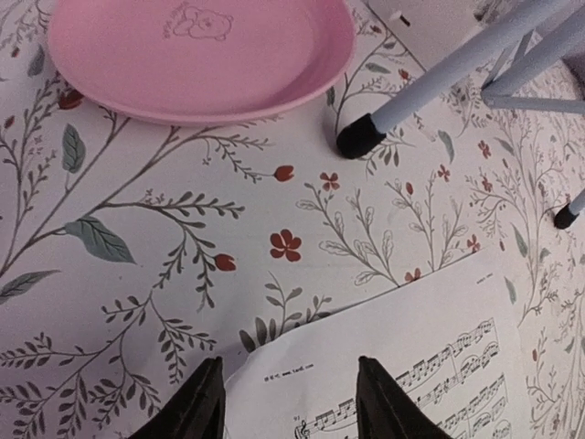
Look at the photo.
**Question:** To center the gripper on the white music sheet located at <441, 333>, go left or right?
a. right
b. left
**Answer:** a

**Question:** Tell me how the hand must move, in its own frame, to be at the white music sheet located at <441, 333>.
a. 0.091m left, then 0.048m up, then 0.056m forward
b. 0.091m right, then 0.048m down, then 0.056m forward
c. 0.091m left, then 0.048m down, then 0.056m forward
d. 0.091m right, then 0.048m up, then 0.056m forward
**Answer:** b

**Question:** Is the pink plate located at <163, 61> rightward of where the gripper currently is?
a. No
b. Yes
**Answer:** a

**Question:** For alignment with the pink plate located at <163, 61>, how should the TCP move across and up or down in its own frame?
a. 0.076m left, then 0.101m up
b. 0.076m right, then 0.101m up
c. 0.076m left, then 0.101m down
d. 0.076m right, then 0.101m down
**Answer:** a

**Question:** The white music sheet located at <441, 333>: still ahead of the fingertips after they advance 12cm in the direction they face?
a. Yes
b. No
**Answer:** b

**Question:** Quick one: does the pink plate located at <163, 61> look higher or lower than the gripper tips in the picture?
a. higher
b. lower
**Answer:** a

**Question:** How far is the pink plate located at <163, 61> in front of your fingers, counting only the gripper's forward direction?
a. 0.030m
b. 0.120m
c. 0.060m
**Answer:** b

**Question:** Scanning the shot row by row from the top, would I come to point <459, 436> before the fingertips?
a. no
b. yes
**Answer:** a

